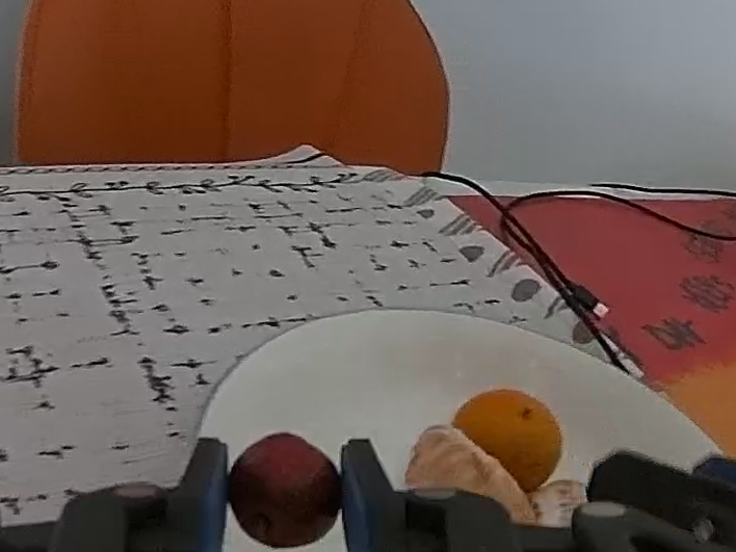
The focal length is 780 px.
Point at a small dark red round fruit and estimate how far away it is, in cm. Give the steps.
Position in the image: (282, 482)
Edge pixels: (255, 444), (315, 540)
Size in pixels = sqrt((315 - 255)**2 + (540 - 444)**2) = 113 px
Physical size ~ 2.1 cm
Distance = focal length * physical size / size in pixels = 780 * 2.1 / 113 = 14.5 cm
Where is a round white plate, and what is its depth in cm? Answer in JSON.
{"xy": [362, 375], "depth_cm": 29.0}
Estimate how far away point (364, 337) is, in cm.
29.8
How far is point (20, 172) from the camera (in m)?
0.445
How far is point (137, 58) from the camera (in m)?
0.673
